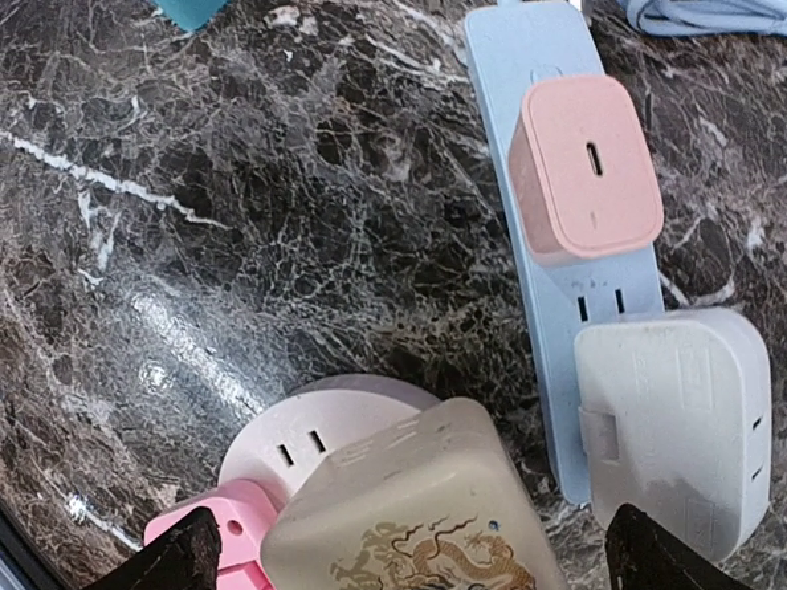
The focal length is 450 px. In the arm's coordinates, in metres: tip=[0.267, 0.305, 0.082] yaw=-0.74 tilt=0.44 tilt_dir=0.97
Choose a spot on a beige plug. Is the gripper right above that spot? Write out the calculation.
Beige plug: at (414, 529)
Spot straight below the gripper: (413, 539)
Error right in the image ≈ 0.001 m
Error up in the image ≈ 0.011 m
Image right, in the arm's axes = (cos(yaw), sin(yaw)) = (cos(-0.74), sin(-0.74)) = (0.738, -0.674)
Image up, in the arm's axes = (-sin(yaw), cos(yaw)) = (0.674, 0.738)
Move = error right × image right + error up × image up = 0.001 × (0.738, -0.674) + 0.011 × (0.674, 0.738) = (0.008, 0.007) m
Target = tip + move = (0.267, 0.305) + (0.008, 0.007) = (0.275, 0.312) m
Distance to move = √(0.008² + 0.007²) = 0.011 m
Lined up (within 0.02 m)? 0.011 < 0.02, so yes
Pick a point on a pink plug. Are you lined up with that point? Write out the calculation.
Pink plug: at (580, 169)
Spot straight below the gripper: (413, 539)
Error right in the image ≈ 0.037 m
Error up in the image ≈ 0.081 m
Image right, in the arm's axes = (cos(yaw), sin(yaw)) = (cos(-0.74), sin(-0.74)) = (0.738, -0.674)
Image up, in the arm's axes = (-sin(yaw), cos(yaw)) = (0.674, 0.738)
Move = error right × image right + error up × image up = 0.037 × (0.738, -0.674) + 0.081 × (0.674, 0.738) = (0.082, 0.035) m
Target = tip + move = (0.267, 0.305) + (0.082, 0.035) = (0.349, 0.340) m
Distance to move = √(0.082² + 0.035²) = 0.089 m
Lined up (within 0.02 m)? 0.089 ≥ 0.02, so no
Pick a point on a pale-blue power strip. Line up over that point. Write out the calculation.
Pale-blue power strip: at (525, 43)
Spot straight below the gripper: (413, 539)
Error right in the image ≈ 0.036 m
Error up in the image ≈ 0.140 m
Image right, in the arm's axes = (cos(yaw), sin(yaw)) = (cos(-0.74), sin(-0.74)) = (0.738, -0.674)
Image up, in the arm's axes = (-sin(yaw), cos(yaw)) = (0.674, 0.738)
Move = error right × image right + error up × image up = 0.036 × (0.738, -0.674) + 0.140 × (0.674, 0.738) = (0.121, 0.079) m
Target = tip + move = (0.267, 0.305) + (0.121, 0.079) = (0.388, 0.384) m
Distance to move = √(0.121² + 0.079²) = 0.145 m
Lined up before the move (within 0.02 m)? 0.145 ≥ 0.02, so no
